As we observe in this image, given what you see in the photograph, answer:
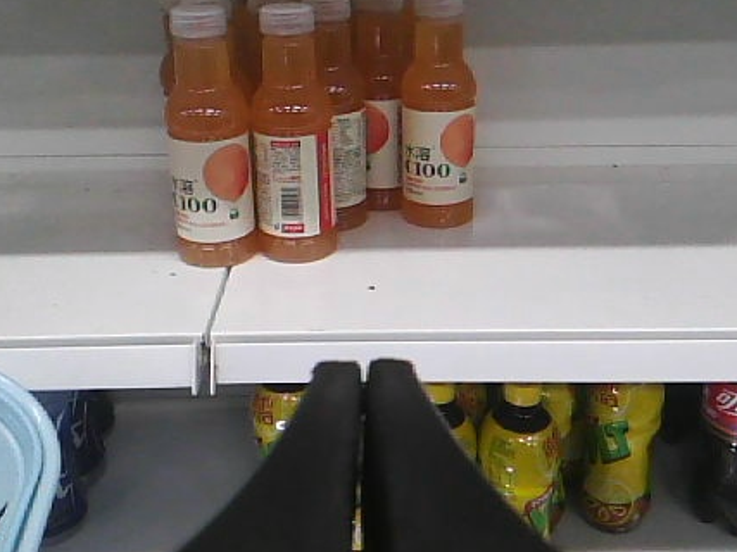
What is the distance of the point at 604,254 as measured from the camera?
685 mm

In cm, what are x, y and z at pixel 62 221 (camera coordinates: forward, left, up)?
(75.7, 27.1, 4.8)

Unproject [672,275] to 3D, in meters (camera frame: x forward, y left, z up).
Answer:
(0.651, -0.229, 0.001)

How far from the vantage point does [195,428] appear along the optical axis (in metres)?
0.976

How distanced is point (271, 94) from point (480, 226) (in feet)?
0.724

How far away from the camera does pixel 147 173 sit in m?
0.865

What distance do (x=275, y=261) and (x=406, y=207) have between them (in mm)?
137

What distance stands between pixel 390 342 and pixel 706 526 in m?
0.438

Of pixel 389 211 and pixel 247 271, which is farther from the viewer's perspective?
pixel 389 211

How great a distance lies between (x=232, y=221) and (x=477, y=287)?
0.636 feet

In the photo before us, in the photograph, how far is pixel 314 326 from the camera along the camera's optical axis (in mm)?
588

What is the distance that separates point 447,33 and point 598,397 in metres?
0.346

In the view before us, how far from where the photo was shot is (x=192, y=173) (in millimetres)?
638

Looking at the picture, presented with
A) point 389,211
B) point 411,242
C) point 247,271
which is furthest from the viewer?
point 389,211

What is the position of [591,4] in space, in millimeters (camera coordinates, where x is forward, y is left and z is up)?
(818, -216, 264)

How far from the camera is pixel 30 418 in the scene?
0.385m

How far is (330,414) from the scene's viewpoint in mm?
99

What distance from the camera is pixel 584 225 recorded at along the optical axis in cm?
73.7

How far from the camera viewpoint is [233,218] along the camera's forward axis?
25.93 inches

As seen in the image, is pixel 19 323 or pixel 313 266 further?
pixel 313 266

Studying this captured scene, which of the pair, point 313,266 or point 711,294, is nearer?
point 711,294

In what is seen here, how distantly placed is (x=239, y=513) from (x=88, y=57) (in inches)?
32.78

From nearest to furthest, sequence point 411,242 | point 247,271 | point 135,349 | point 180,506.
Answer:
1. point 135,349
2. point 247,271
3. point 411,242
4. point 180,506
